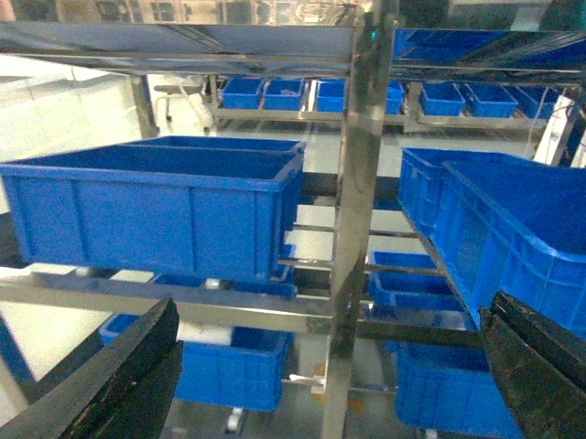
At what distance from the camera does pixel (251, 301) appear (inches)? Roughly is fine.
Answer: 22 in
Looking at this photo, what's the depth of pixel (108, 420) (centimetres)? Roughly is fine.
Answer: 7 cm
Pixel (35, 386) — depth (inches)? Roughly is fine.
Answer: 31 in
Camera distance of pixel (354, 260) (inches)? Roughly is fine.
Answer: 19 in
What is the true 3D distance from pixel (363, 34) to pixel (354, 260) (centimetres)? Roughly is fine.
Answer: 26 cm
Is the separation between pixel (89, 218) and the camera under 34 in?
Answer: yes
